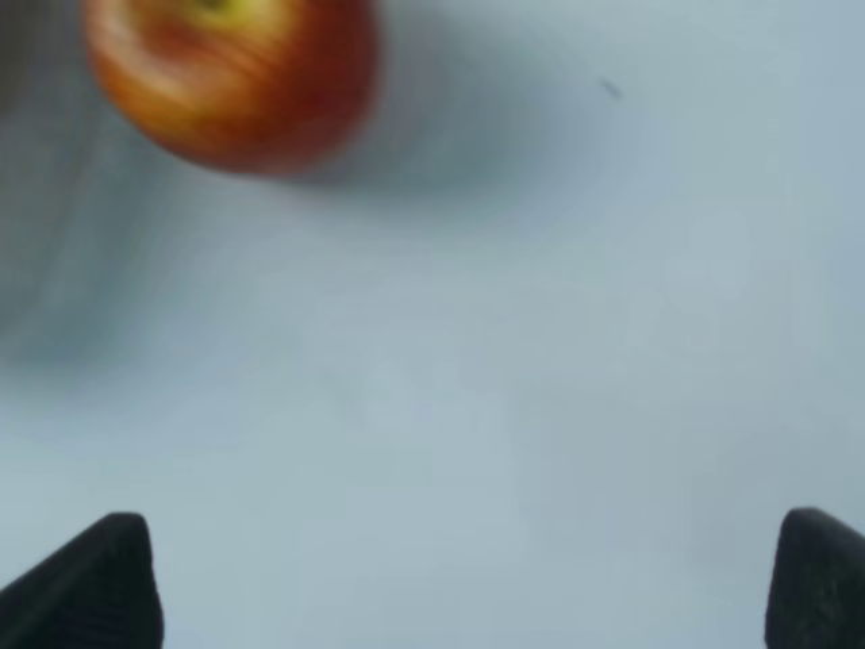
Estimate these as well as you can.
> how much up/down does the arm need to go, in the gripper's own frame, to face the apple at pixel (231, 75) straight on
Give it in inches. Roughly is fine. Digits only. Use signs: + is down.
-2
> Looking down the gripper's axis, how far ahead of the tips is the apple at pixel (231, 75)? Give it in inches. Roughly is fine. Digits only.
4
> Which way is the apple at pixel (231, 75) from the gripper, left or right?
left
